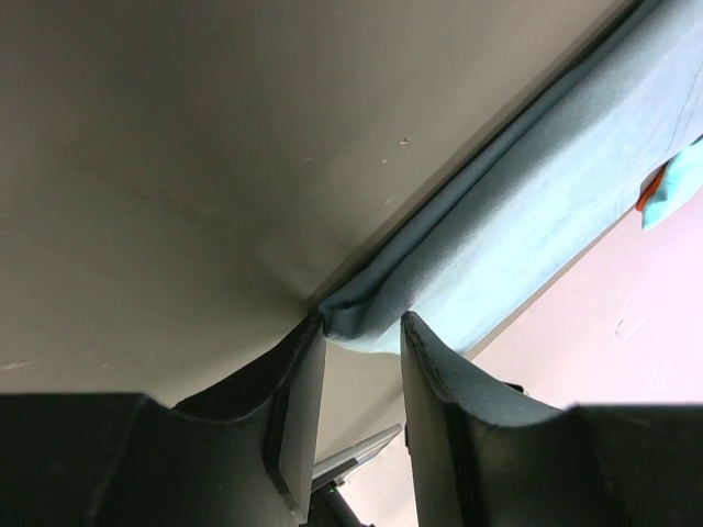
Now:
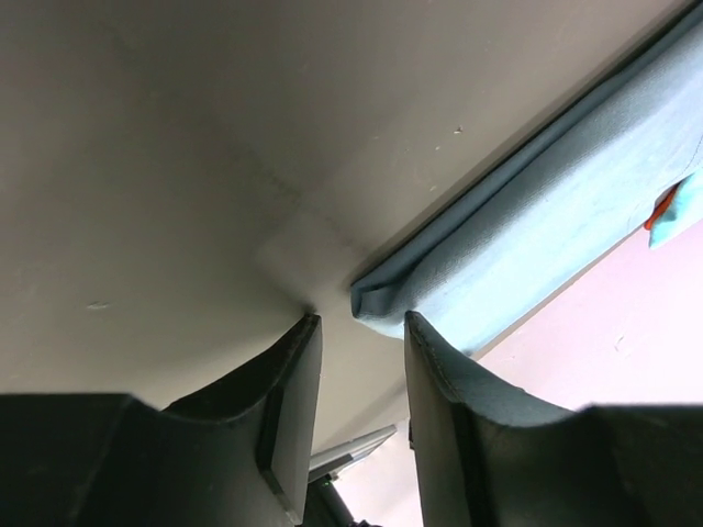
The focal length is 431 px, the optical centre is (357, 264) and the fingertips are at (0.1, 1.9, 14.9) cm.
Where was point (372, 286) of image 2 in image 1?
[341, 304]
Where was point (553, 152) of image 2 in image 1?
[515, 153]
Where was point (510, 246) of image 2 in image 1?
[483, 251]
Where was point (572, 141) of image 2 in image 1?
[534, 140]
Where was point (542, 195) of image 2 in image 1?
[506, 200]
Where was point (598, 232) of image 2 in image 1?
[581, 223]
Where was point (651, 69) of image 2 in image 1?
[610, 60]
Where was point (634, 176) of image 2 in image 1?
[610, 165]
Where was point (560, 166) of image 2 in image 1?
[523, 168]
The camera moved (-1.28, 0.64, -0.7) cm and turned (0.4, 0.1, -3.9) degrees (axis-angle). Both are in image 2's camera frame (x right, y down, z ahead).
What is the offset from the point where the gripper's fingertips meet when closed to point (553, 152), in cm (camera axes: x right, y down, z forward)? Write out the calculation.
In image 1: (515, 153)
Lens distortion: small
Corrected for the turn = (515, 153) rotated by (-0.4, -0.1, 3.9) degrees = (521, 167)
Shift in x = 521 - 553 = -32 px
Pixels from centre = 521 - 357 = 164 px
Depth = (focal length × move right - pixels from centre × move ahead) / shift = (431 × (-1.28) - 164 × (-0.7)) / (-32) = (-551.68 - (-114.8)) / (-32) = -436.88 / (-32) = 13.7 cm
Right of the camera = (x - centre x) × depth / focal length = (553 - 357) × 13.7 / 431 = 6.2 cm
Down from the camera = (y - centre y) × depth / focal length = (152 - 264) × 13.7 / 431 = -3.6 cm
From the fingertips = (right, down, depth) - fingertips = (6.2, -3.6, 13.7) - (0.1, 1.9, 14.9) = (6.1, -5.5, -1.2) cm
Between the fingers? no
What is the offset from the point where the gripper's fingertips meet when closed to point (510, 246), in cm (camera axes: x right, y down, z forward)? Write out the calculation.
In image 1: (483, 251)
Lens distortion: small
Corrected for the turn = (483, 251) rotated by (-0.4, -0.1, 3.9) degrees = (483, 263)
Shift in x = 483 - 510 = -27 px
Pixels from centre = 483 - 357 = 126 px
Depth = (focal length × move right - pixels from centre × move ahead) / shift = (431 × (-1.28) - 126 × (-0.7)) / (-27) = (-551.68 - (-88.2)) / (-27) = -463.48 / (-27) = 17.2 cm
Right of the camera = (x - centre x) × depth / focal length = (510 - 357) × 17.2 / 431 = 6.1 cm
Down from the camera = (y - centre y) × depth / focal length = (246 - 264) × 17.2 / 431 = -0.7 cm
From the fingertips = (right, down, depth) - fingertips = (6.1, -0.7, 17.2) - (0.1, 1.9, 14.9) = (6.0, -2.6, 2.3) cm
Between the fingers? no
